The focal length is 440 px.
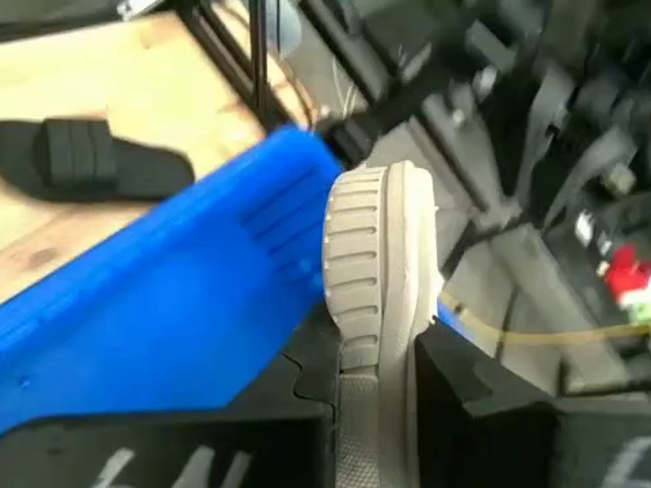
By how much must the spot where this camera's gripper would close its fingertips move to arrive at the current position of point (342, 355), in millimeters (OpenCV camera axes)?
(-9, 0, -34)

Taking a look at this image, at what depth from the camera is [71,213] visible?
0.528 m

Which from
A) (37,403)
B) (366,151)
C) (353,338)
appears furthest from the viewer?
(366,151)

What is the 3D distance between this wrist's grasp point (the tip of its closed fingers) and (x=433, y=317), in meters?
0.021

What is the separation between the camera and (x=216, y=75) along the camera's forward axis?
0.768 meters

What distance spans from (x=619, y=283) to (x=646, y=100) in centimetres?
242.3

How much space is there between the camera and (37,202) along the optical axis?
508 mm

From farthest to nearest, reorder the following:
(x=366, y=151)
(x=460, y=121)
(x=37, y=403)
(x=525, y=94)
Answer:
(x=460, y=121)
(x=366, y=151)
(x=37, y=403)
(x=525, y=94)

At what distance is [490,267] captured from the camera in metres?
3.220

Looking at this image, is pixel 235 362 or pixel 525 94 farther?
pixel 235 362

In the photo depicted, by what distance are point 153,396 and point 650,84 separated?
21.62 inches

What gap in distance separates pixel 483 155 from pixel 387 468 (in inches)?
45.10

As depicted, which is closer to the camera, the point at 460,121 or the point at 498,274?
the point at 460,121

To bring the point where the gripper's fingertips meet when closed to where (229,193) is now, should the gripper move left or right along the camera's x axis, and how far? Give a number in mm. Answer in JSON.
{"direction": "left", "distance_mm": 112}

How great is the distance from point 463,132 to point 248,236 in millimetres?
666

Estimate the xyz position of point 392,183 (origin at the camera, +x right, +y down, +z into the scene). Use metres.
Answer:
(0.015, -0.014, 0.100)

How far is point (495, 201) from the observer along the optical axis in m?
1.081

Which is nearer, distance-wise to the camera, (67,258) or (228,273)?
(67,258)

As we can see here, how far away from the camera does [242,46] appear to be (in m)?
0.832

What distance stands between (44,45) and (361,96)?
0.658 m

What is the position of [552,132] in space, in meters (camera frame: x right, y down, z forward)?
(0.147, -0.073, 0.283)

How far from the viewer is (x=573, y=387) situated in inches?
135.80

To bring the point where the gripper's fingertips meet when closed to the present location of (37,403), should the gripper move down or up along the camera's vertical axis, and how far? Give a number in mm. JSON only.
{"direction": "down", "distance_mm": 142}

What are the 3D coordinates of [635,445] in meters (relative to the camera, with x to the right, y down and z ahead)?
(0.025, 0.016, 0.035)

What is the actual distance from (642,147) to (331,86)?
0.811 meters

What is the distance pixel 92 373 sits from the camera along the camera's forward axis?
1.593 ft

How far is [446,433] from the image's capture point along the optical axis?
6.3 centimetres
